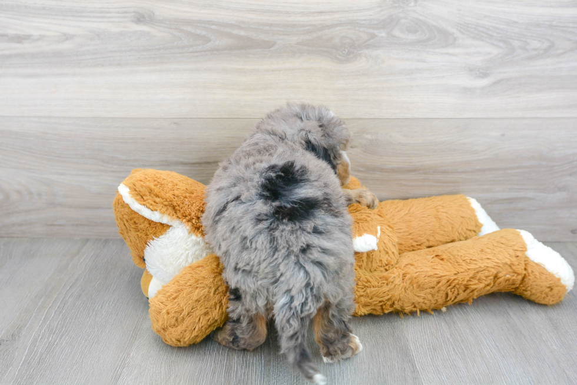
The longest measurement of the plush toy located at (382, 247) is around 71.0 cm.
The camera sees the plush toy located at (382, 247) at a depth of 84.2 cm.
